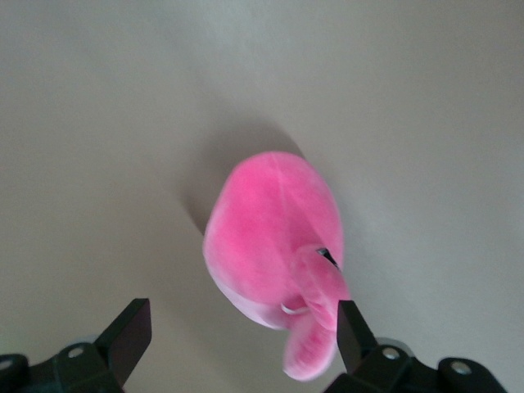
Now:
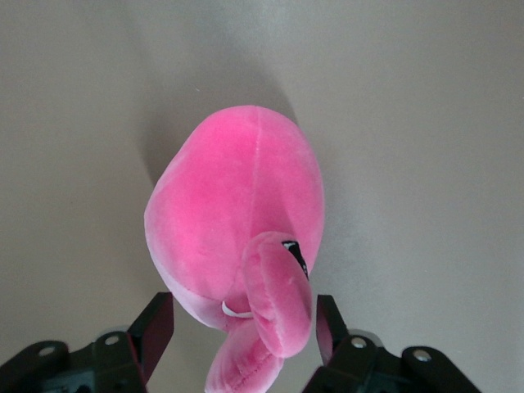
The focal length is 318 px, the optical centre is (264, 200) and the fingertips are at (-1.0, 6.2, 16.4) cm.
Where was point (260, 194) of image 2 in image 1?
[291, 219]
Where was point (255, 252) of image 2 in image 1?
[301, 261]
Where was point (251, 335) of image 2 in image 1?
[309, 323]
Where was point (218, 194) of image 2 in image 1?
[260, 226]
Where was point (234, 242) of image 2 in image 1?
[281, 258]
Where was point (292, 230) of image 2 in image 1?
[321, 240]
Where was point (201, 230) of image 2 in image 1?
[255, 255]
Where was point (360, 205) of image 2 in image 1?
[368, 207]
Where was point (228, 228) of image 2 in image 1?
[274, 249]
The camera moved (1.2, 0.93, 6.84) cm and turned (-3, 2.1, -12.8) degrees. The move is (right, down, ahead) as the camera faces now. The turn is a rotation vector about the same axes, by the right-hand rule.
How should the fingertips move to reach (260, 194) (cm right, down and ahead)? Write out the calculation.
In image 1: (291, 219)
Lens distortion: small
Without the rotation = (291, 219) rotated by (3, -2.1, 12.8) degrees = (276, 207)
Disparity in x = 276 − 260 = 16 px
Pixels from centre = 276 − 264 = 12 px
Depth = (focal length × move right − pixels from centre × move ahead) / disparity = (318 × 1.2 − 12 × 6.84) / 16 = (381.6 − 82.08) / 16 = 299.52 / 16 = 18.7 cm
Right of the camera = (x − centre x) × depth / focal length = (260 − 264) × 18.7 / 318 = -0.2 cm
Down from the camera = (y − centre y) × depth / focal length = (194 − 200) × 18.7 / 318 = -0.4 cm
From the fingertips = (right, down, depth) − fingertips = (-0.2, -0.4, 18.7) − (-1.0, 6.2, 16.4) = (0.8, -6.6, 2.3) cm
Between the fingers? no
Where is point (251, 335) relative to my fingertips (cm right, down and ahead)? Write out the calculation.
In image 1: (309, 323)
Lens distortion: small
Without the rotation = (309, 323) rotated by (3, -2.1, 12.8) degrees = (271, 309)
Disparity in y = 309 − 335 = -26 px
Pixels from centre = 309 − 200 = 109 px
Depth = (focal length × move down − pixels from centre × move ahead) / disparity = (318 × 0.93 − 109 × 6.84) / (-26) = (295.74 − 745.56) / (-26) = -449.82 / (-26) = 17.3 cm
Right of the camera = (x − centre x) × depth / focal length = (251 − 264) × 17.3 / 318 = -0.7 cm
Down from the camera = (y − centre y) × depth / focal length = (335 − 200) × 17.3 / 318 = 7.3 cm
From the fingertips = (right, down, depth) − fingertips = (-0.7, 7.3, 17.3) − (-1.0, 6.2, 16.4) = (0.3, 1.1, 0.9) cm
Between the fingers? maybe
